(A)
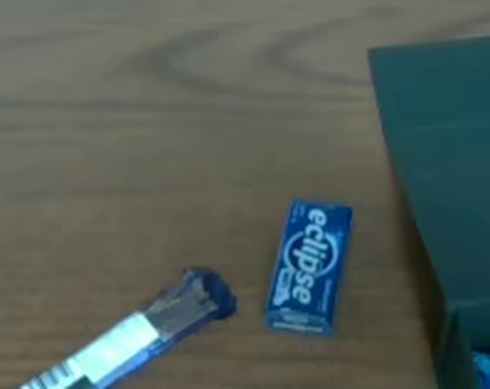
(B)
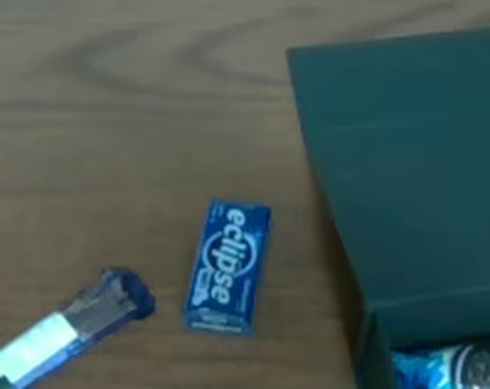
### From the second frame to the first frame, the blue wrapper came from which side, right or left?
left

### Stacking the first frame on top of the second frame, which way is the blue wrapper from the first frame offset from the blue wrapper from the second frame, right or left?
right

